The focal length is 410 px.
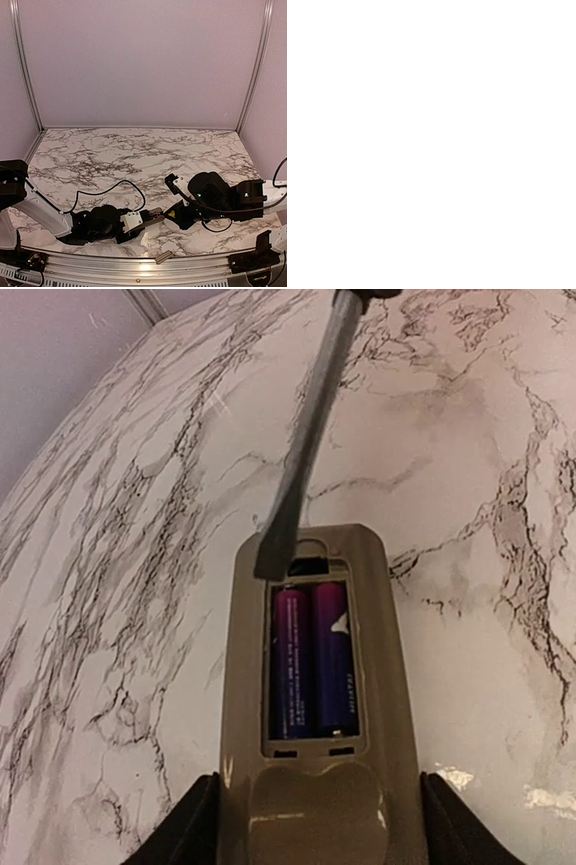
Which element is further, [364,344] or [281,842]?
[364,344]

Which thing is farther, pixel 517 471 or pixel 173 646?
pixel 173 646

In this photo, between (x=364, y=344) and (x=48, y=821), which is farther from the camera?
(x=364, y=344)

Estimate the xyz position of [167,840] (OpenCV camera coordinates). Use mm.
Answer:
(-24, 49, 64)

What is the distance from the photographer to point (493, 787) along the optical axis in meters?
0.089

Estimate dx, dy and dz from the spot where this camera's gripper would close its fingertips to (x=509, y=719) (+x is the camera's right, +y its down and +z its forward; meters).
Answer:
(0.054, -0.015, 0.006)

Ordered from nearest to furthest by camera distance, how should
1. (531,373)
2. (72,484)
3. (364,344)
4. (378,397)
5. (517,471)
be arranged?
(517,471) < (531,373) < (378,397) < (364,344) < (72,484)

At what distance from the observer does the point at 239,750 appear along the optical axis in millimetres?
89

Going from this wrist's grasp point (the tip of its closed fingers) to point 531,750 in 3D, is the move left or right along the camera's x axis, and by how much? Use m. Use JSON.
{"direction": "right", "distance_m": 0.058}

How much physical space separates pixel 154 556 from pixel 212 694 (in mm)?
96

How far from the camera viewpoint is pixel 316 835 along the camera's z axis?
2.85 inches

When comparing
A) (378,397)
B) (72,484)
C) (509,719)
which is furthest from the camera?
(72,484)

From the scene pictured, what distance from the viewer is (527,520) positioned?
0.125 meters

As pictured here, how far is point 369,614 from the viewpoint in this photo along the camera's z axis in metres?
0.107

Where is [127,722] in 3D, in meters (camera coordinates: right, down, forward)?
(-0.071, 0.063, 0.161)

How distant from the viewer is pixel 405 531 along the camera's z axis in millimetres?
147

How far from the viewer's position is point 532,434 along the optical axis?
0.142 meters

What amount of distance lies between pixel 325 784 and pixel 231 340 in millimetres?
406

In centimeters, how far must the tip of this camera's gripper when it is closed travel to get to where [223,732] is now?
2.9

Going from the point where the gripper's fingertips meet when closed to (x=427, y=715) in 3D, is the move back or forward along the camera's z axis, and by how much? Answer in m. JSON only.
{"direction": "forward", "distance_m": 0.018}

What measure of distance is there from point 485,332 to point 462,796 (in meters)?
0.242

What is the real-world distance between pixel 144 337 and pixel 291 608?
0.710 metres

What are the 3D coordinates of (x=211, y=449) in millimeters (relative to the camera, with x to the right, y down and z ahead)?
(-49, -80, 245)

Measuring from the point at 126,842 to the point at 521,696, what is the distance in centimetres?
15.4

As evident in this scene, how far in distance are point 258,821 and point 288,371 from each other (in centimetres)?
27.1

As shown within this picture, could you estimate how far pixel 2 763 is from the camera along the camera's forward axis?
192 millimetres

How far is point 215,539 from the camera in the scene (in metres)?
0.195
